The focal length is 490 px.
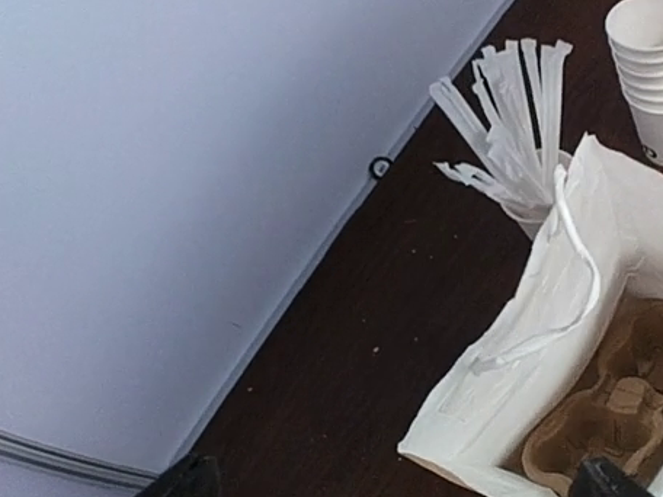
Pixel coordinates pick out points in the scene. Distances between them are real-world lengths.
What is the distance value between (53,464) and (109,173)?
1.373 feet

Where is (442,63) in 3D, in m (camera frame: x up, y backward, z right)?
(0.315, -0.774, 0.184)

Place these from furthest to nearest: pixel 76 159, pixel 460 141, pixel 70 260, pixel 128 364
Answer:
1. pixel 460 141
2. pixel 128 364
3. pixel 70 260
4. pixel 76 159

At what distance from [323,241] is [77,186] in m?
0.374

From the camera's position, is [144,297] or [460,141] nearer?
[144,297]

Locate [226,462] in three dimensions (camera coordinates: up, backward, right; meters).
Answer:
(-0.308, -0.653, -0.158)

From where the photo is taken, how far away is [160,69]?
0.525 m

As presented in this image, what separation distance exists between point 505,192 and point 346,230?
0.391 metres

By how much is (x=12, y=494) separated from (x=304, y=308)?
1.603 ft

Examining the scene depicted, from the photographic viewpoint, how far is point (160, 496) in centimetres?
7.7

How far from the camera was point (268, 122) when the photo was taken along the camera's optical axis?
634mm

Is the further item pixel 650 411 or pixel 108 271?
pixel 108 271

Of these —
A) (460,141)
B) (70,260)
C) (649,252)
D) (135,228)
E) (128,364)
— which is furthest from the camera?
(460,141)

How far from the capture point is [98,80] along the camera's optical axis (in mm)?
487

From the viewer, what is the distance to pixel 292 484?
1.873 ft

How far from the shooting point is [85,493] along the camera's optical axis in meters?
0.591

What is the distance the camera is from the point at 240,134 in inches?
24.35

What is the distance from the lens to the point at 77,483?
59.9 cm

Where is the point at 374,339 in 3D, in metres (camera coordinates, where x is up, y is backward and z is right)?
(-0.114, -0.607, 0.053)

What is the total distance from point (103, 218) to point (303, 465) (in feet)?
1.273

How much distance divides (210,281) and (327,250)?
180 mm

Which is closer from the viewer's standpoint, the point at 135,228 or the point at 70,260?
the point at 70,260

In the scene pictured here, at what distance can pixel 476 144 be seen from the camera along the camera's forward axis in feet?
1.426
